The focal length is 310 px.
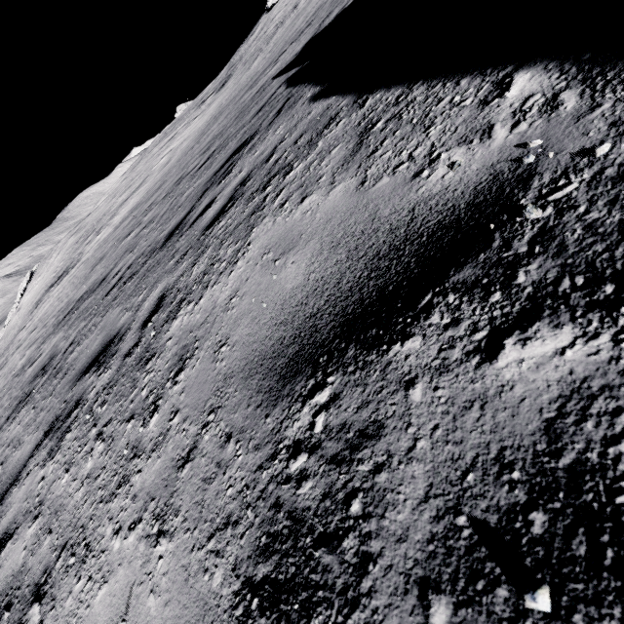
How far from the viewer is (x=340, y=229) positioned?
153 cm

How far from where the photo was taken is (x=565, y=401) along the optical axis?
0.62m

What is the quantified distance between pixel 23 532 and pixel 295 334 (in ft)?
9.31

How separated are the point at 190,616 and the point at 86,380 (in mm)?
3479

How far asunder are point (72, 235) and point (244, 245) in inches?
1200

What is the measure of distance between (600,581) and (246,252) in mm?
2170

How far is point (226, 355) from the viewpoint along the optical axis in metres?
1.66

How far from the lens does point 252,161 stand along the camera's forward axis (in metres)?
4.20

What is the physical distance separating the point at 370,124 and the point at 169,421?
2.18 meters

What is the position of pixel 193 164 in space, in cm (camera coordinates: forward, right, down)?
(989, -376, -468)

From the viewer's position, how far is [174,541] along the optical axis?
3.88ft

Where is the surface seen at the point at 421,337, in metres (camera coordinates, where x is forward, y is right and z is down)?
(0.91, 0.32, 0.08)

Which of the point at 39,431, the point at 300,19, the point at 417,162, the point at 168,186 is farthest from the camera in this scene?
the point at 300,19

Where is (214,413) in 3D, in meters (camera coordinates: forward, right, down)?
(1.45, -0.45, 0.47)

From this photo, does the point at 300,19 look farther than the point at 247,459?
Yes

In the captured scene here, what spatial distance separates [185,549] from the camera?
1118 mm

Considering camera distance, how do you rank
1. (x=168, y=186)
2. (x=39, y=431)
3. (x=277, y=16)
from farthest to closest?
(x=277, y=16), (x=168, y=186), (x=39, y=431)

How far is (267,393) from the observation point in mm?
1260

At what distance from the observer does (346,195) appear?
1671 mm

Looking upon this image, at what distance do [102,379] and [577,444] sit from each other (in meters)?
3.66

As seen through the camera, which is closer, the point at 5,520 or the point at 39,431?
the point at 5,520

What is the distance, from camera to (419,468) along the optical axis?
735 mm

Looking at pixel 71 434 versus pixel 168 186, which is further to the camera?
pixel 168 186
